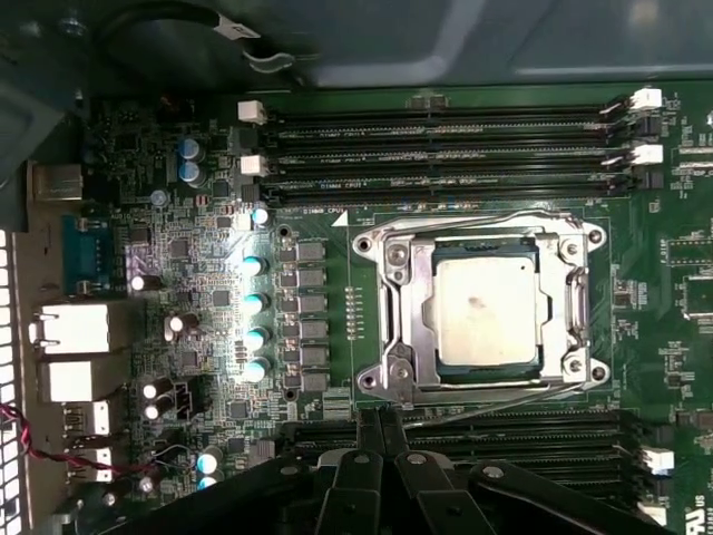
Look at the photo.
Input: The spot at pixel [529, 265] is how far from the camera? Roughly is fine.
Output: About 17 cm
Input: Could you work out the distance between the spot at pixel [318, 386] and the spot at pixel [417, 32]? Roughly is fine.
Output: About 13 cm
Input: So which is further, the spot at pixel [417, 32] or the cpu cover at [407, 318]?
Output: The cpu cover at [407, 318]
